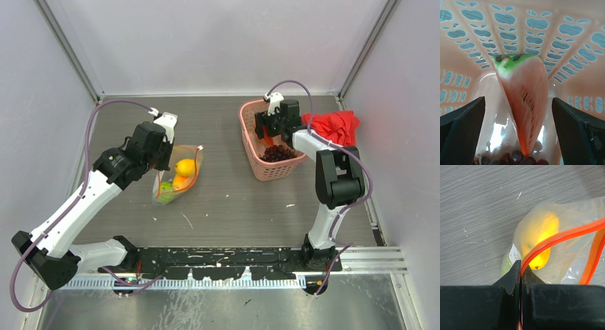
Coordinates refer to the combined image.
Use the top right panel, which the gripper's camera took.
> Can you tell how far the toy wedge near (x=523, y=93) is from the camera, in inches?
I'd estimate 5.0 in.
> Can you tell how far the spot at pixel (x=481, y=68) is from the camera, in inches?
I'd estimate 7.6 in.
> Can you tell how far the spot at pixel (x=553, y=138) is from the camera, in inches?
I'd estimate 8.4 in.
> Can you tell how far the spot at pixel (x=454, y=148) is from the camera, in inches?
I'd estimate 3.2 in.
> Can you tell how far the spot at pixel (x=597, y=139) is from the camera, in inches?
I'd estimate 2.5 in.
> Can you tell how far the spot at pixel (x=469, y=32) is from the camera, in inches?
I'd estimate 4.6 in.
